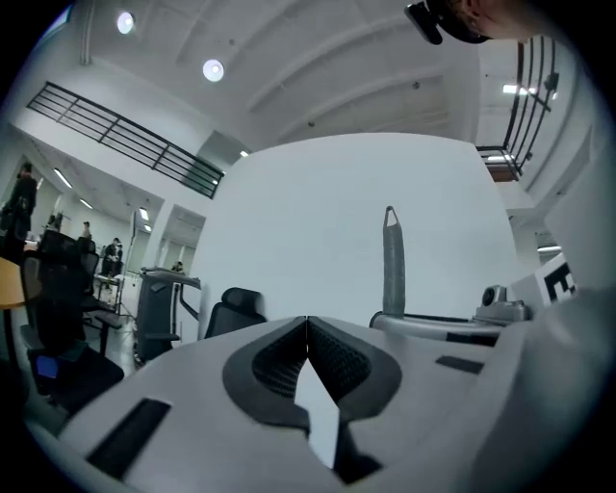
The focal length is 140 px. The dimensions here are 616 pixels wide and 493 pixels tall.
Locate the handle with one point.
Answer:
[392,259]

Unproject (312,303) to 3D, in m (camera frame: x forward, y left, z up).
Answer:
(0.799, -0.035, -0.337)

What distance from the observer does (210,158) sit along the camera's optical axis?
4.483m

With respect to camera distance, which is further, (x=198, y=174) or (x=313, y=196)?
(x=198, y=174)

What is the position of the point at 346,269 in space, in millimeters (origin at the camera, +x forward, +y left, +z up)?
(756, -213, -128)

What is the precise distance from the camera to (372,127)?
12.704 ft

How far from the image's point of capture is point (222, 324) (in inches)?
35.93

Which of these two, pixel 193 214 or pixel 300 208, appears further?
pixel 193 214

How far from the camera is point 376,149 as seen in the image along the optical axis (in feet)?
2.814

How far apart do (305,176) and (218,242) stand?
156.4 cm

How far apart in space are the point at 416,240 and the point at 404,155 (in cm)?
56.9

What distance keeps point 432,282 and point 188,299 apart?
210.5cm

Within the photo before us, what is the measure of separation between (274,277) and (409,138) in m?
1.379

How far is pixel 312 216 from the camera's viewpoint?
1019mm

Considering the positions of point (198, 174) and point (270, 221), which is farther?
point (198, 174)

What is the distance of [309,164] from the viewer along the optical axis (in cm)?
124.5

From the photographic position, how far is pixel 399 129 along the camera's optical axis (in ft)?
11.651

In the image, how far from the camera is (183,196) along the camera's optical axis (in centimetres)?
252.0
